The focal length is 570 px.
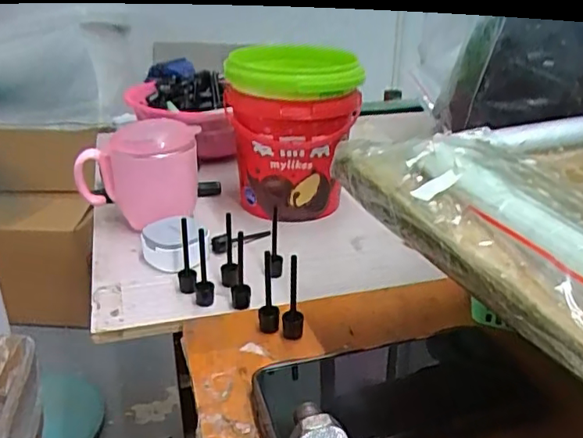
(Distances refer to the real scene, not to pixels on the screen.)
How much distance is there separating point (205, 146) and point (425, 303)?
13.43 inches

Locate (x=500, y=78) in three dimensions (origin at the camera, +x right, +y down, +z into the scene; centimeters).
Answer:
(16.0, -10.7, 43.7)

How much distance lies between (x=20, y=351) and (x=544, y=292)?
776 millimetres

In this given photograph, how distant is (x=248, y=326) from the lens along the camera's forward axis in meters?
0.414

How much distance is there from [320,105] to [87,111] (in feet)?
3.406

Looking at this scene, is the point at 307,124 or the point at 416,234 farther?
the point at 307,124

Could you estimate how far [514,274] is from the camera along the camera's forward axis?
227mm

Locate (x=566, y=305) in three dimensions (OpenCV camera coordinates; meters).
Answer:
(0.098, 0.031, 0.204)

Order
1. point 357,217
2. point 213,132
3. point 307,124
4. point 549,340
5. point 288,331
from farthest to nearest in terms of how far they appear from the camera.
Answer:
1. point 213,132
2. point 357,217
3. point 307,124
4. point 288,331
5. point 549,340

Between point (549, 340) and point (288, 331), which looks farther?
point (288, 331)

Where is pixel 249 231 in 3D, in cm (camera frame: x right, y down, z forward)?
(-3.9, 1.1, 53.7)

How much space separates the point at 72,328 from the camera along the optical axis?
1542 mm

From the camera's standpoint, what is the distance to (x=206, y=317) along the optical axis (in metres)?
0.427

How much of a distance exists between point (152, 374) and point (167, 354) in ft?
0.218

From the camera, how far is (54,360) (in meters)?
1.422

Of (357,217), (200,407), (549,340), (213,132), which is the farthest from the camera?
(213,132)

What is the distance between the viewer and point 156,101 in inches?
27.92

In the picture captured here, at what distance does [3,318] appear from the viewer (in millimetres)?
1091

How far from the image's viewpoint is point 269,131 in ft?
1.733

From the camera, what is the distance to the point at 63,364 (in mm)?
1414

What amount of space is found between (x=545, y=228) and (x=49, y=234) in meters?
1.368

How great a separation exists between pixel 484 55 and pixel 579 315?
0.956 feet

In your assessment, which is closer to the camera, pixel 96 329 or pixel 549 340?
pixel 549 340
